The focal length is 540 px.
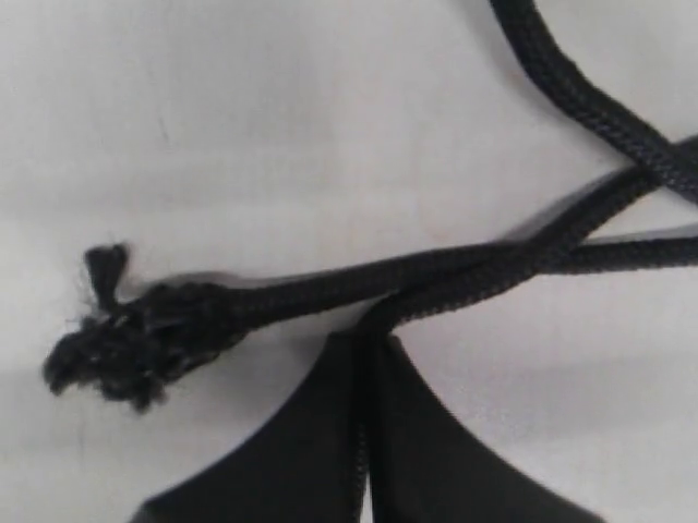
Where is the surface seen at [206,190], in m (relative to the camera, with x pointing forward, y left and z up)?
(0.102, 0.027, 0.010)

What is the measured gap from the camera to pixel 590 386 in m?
0.128

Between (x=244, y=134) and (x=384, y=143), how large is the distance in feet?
0.086

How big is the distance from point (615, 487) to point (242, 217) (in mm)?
121

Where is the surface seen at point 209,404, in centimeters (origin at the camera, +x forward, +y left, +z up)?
(12.1, 3.1, -3.7)

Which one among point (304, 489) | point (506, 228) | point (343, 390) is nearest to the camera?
point (304, 489)

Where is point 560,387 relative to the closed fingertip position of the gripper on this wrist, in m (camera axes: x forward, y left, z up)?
(0.007, -0.048, -0.001)

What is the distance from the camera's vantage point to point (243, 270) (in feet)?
0.360

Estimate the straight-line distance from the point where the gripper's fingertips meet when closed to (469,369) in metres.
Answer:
0.027

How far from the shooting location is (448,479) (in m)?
0.064

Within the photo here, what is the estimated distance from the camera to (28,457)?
121 millimetres

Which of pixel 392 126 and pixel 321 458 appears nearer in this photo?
pixel 321 458

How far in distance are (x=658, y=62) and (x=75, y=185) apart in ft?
0.361

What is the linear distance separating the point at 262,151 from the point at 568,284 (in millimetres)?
71

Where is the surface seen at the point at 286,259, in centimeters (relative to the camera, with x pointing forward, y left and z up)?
(11.0, 1.3, -0.4)

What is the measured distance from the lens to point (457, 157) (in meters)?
0.106

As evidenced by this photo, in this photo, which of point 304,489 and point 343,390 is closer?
point 304,489

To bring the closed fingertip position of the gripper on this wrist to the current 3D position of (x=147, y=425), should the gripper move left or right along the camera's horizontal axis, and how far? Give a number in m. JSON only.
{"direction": "left", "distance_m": 0.047}

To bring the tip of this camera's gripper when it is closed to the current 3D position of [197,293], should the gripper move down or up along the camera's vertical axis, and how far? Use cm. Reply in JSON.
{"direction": "up", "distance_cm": 2.3}

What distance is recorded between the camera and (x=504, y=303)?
118 mm

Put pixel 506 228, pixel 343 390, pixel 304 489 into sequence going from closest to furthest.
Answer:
pixel 304 489, pixel 343 390, pixel 506 228

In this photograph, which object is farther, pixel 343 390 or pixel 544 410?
pixel 544 410

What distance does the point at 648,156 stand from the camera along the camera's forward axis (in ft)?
0.345

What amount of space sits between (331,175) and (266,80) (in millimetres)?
21

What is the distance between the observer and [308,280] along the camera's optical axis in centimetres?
11.0

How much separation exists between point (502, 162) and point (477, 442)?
2.19 inches

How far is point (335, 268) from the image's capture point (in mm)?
112
